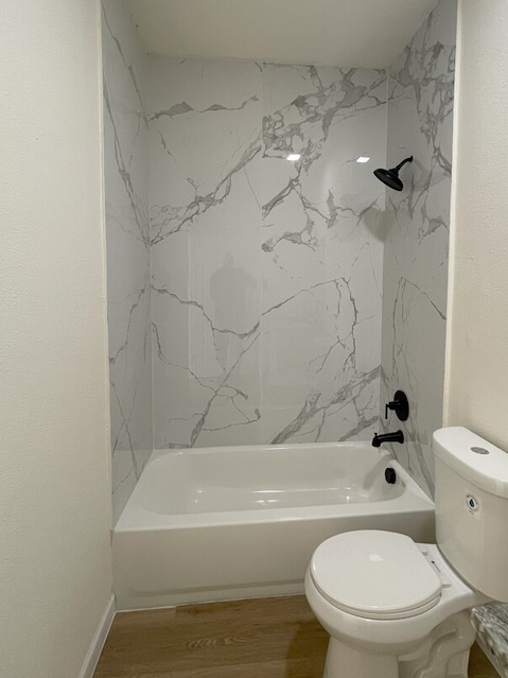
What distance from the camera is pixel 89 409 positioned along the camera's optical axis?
55.1 inches

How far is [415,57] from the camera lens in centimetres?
177

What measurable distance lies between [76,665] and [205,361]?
1.34 metres

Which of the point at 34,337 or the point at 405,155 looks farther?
the point at 405,155

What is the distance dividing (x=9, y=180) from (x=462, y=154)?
4.86 feet

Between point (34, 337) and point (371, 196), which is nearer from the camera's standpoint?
point (34, 337)

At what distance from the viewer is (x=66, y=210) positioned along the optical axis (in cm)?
115

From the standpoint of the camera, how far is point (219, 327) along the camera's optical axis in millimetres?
2328

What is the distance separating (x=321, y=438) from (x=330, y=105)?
6.36 feet

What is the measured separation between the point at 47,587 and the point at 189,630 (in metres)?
0.77

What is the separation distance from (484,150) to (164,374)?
187 centimetres

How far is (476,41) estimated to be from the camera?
1.29 meters

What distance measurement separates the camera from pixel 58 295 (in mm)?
1132

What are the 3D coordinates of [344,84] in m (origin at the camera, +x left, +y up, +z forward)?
(-0.51, 1.45, 2.13)

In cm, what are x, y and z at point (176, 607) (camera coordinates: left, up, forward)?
(31, -108, 179)

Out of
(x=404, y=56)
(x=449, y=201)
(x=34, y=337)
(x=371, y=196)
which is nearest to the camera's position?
(x=34, y=337)

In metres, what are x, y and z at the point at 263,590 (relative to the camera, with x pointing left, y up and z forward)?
(-0.05, -1.03, 1.80)

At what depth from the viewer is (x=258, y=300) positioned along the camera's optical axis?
7.61 feet

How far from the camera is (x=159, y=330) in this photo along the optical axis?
2.30 m

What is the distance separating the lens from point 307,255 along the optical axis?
90.2 inches

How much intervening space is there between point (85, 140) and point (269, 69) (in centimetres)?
133

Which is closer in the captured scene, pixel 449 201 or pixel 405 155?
pixel 449 201

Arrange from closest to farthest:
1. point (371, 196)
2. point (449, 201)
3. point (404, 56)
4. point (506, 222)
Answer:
point (506, 222)
point (449, 201)
point (404, 56)
point (371, 196)
